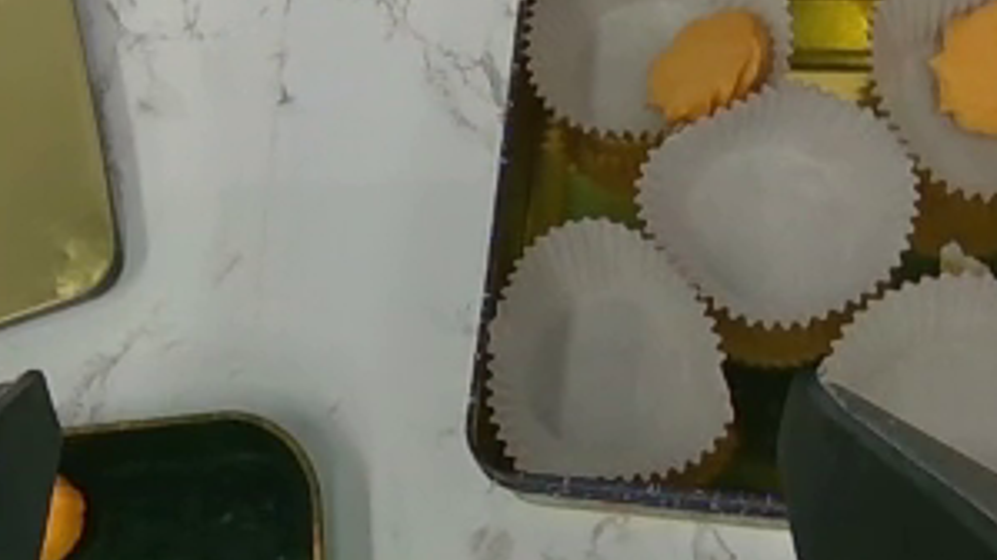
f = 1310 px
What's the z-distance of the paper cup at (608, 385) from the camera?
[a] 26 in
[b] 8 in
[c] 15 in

[c] 15 in

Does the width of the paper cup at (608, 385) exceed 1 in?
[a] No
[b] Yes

[b] Yes

